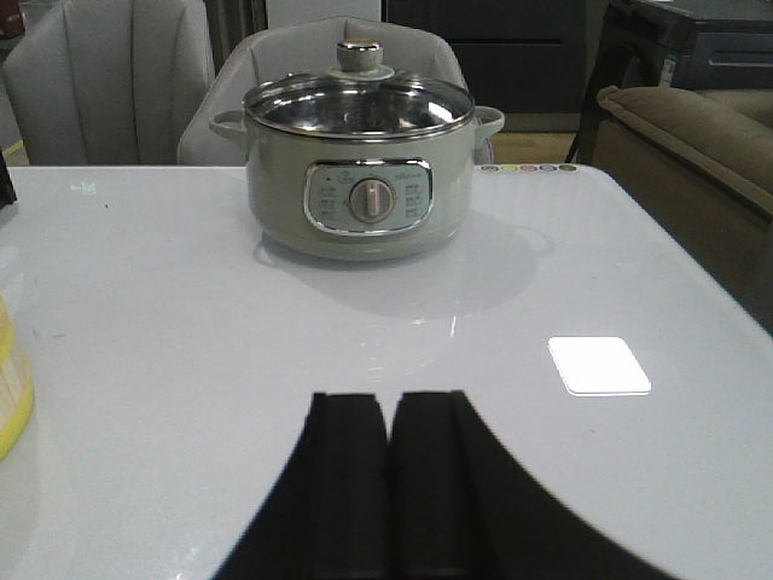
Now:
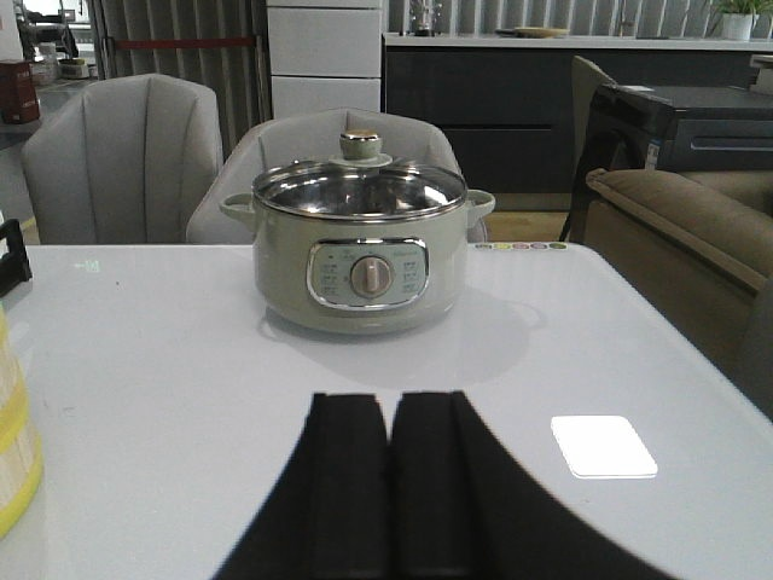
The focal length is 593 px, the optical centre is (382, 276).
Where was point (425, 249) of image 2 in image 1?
[429, 171]
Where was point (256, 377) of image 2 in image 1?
[253, 305]
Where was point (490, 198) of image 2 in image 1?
[500, 116]
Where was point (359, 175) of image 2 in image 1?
[358, 91]
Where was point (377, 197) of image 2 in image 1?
[378, 114]
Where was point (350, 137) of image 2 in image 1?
[348, 46]
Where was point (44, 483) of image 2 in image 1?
[35, 413]
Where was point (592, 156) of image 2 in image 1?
[604, 73]
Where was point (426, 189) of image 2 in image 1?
[431, 105]
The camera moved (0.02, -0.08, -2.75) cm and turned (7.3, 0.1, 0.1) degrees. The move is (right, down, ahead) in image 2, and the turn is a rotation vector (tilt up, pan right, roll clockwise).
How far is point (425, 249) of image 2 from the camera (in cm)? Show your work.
Match in image 1: (429, 171)
Lens distortion: small
Without the rotation = (429, 171) rotated by (-7.3, -0.1, -0.1) degrees = (427, 248)
Parallax in x = 427 − 425 = 2 px, too small to triangulate
Estimated depth ≈ 59.1 cm
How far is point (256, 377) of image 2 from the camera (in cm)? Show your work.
Match in image 1: (253, 305)
Lens distortion: small
Without the rotation = (253, 305) rotated by (-7.3, -0.1, -0.1) degrees = (250, 382)
Parallax in x = 250 − 256 = -6 px, too small to triangulate
Estimated depth ≈ 56.7 cm
